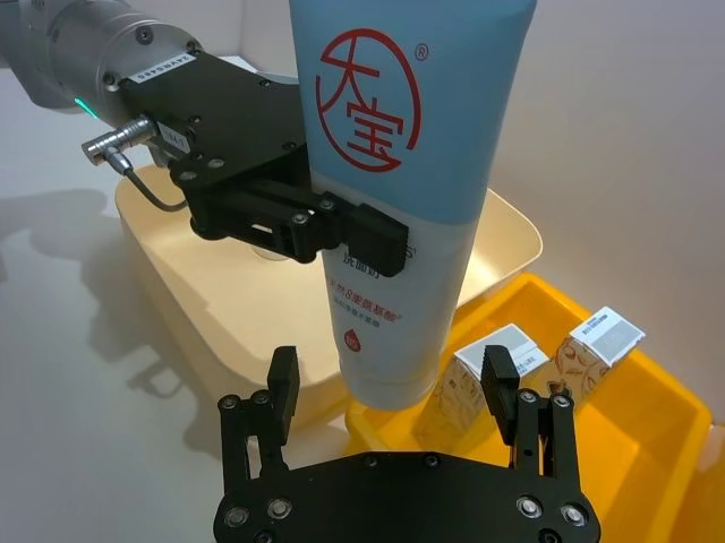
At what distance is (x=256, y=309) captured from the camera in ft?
1.303

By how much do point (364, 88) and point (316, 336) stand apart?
0.299 meters

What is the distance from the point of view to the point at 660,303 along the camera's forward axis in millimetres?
432

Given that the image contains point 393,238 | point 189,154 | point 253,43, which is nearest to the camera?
point 393,238

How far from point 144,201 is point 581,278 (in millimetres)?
446

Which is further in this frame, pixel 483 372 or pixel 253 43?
pixel 253 43

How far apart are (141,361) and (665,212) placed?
18.38 inches

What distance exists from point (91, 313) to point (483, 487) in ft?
1.162

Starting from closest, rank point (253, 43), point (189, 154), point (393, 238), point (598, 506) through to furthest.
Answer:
point (393, 238)
point (189, 154)
point (598, 506)
point (253, 43)

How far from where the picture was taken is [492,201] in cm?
48.8

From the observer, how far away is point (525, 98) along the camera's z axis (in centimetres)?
45.4

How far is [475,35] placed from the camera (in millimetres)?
94

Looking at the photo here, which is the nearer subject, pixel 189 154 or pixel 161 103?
pixel 189 154

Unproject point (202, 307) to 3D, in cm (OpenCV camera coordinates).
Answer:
(-14.1, 3.1, 38.5)

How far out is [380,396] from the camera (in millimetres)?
200

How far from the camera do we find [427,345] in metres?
0.174

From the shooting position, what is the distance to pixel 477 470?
0.118 meters

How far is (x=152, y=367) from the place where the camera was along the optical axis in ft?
1.119

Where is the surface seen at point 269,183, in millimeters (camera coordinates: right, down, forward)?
(-32, -29, 148)

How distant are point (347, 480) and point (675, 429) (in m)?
0.347

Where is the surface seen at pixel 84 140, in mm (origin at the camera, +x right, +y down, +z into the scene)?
(-318, -149, 500)

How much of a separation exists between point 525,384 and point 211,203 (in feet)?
0.761

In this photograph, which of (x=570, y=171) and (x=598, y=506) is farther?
(x=570, y=171)
